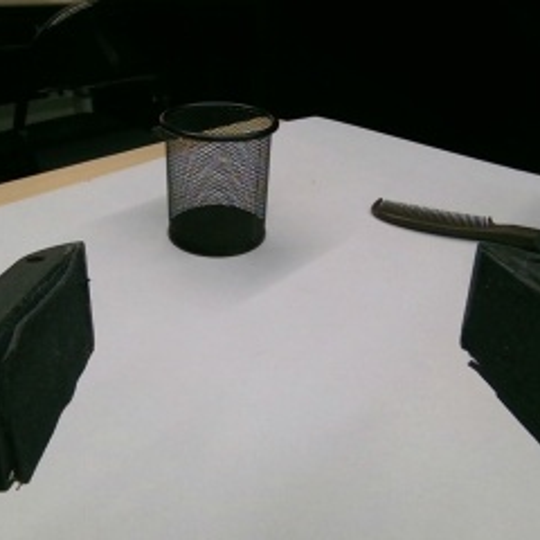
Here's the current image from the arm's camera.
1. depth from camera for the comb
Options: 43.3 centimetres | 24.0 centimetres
43.3 centimetres
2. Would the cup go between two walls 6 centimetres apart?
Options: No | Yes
No
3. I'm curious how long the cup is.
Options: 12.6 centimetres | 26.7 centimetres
12.6 centimetres
